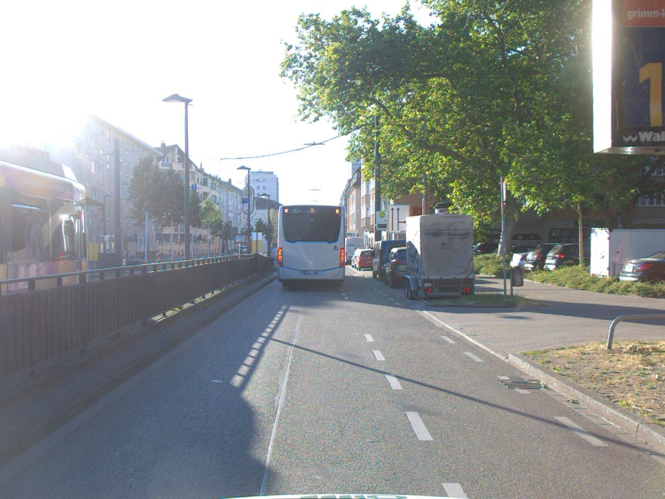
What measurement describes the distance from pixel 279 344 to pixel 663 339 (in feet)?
20.1

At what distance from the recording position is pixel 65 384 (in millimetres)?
6799

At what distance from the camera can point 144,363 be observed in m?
8.40

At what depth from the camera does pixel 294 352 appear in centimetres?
989

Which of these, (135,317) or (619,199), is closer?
(135,317)

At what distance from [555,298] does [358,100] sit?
57.6 ft

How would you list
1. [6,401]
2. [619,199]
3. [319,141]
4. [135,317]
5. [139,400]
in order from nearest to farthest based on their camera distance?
[6,401]
[139,400]
[135,317]
[619,199]
[319,141]

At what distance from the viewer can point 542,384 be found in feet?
25.9

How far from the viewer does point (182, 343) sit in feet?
35.1

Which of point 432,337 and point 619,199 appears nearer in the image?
point 432,337

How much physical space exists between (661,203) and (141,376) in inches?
2584

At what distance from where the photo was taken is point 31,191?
41.4 ft

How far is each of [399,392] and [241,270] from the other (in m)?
17.4

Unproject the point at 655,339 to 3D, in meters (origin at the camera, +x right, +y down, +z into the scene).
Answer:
(4.97, 1.32, 10.45)

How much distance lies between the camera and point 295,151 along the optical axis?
44.4 meters

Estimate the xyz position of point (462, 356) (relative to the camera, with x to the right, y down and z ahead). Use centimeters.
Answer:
(192, 149, 993)

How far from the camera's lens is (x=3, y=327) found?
5.74 m

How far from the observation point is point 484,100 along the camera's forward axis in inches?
1388

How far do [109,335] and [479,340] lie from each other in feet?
20.0

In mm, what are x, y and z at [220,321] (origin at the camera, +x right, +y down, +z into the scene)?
(-2373, 1449, 14168)

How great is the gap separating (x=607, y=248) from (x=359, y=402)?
19.6 metres

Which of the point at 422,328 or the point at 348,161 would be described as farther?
the point at 348,161

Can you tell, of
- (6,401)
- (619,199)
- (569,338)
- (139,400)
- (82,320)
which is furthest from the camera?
(619,199)
